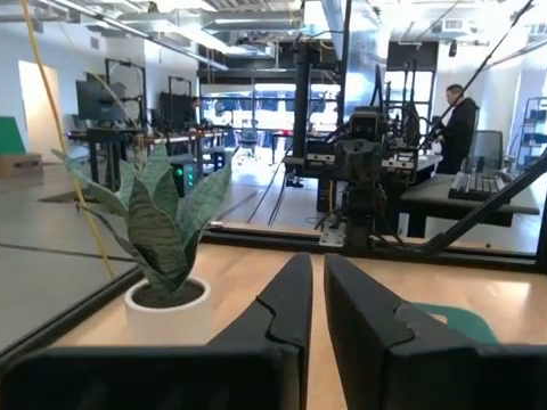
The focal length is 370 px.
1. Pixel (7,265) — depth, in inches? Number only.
106.9
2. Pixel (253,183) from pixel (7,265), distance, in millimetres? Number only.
2712
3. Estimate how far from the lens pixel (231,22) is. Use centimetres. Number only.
504.5
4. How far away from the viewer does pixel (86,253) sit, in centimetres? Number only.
296.5
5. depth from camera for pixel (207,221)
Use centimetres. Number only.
41.3
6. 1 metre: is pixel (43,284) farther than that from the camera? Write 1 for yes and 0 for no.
1
